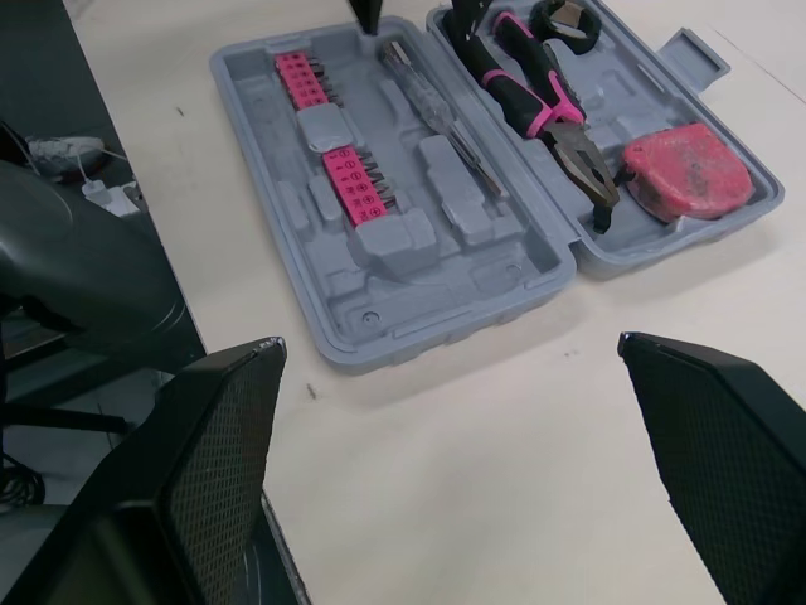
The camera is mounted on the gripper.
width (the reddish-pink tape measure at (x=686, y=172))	6cm.
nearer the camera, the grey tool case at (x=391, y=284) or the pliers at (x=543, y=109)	The grey tool case.
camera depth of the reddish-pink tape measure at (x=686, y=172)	25cm.
